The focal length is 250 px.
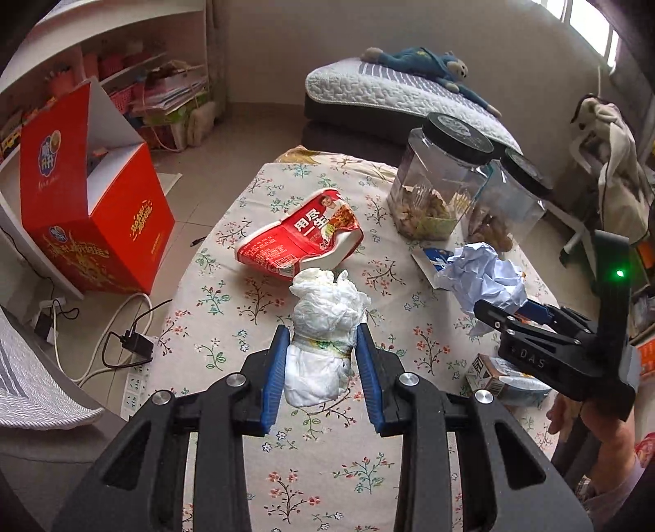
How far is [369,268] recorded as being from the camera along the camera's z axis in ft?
1.00

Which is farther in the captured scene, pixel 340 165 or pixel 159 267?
pixel 159 267

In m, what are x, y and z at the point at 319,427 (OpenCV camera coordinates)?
(-0.003, 0.144, 0.202)

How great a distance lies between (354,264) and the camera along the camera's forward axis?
306mm

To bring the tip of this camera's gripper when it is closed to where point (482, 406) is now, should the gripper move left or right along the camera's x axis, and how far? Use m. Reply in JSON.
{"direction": "right", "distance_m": 0.050}

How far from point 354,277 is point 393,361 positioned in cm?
20.5

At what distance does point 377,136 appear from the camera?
53.9cm

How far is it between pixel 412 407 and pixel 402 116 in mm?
563

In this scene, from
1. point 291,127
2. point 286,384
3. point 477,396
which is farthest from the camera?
point 291,127

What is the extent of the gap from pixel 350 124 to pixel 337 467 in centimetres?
62.7

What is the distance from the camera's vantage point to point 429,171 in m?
0.26

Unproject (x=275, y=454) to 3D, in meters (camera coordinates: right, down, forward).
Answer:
(-0.043, 0.166, 0.182)

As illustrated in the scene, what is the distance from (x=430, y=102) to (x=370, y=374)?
1.949ft

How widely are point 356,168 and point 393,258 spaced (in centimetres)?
17.5

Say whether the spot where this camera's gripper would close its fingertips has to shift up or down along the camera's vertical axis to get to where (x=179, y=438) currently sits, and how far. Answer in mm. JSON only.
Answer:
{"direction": "down", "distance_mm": 18}

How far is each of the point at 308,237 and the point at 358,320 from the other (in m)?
0.17

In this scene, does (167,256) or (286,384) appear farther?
(167,256)

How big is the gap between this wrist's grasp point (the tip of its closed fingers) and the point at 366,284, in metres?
0.17

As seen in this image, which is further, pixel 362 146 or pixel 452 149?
pixel 362 146

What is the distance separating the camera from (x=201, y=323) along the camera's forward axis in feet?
0.80

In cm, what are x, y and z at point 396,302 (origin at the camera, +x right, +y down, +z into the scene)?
(8.7, 3.6, 28.4)

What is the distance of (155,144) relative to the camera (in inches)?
32.50

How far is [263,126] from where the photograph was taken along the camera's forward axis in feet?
3.31

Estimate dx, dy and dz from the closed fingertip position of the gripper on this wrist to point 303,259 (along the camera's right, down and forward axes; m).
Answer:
(-0.017, -0.045, 0.104)

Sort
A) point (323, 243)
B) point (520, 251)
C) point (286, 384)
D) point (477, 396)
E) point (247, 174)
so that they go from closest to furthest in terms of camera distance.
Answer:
point (477, 396) → point (286, 384) → point (323, 243) → point (520, 251) → point (247, 174)

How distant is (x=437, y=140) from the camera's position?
22.8 cm

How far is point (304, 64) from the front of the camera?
2.688ft
